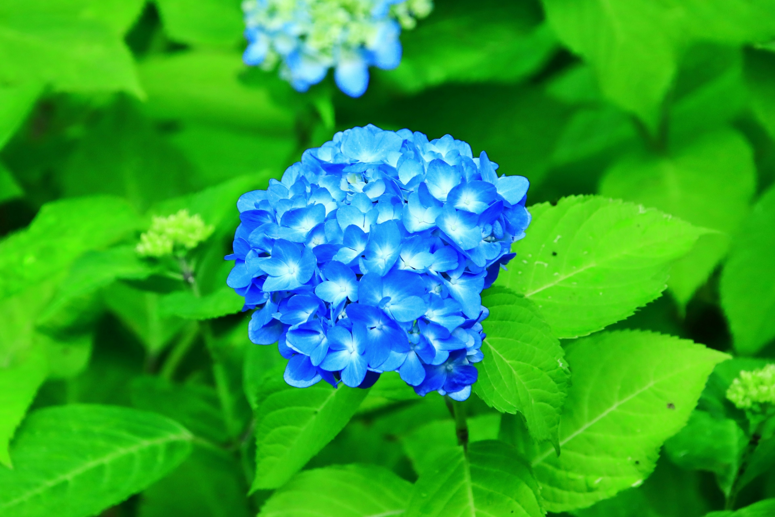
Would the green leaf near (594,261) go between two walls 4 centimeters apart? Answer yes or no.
no
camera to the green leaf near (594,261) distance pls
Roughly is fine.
Depth: 0.54 meters.
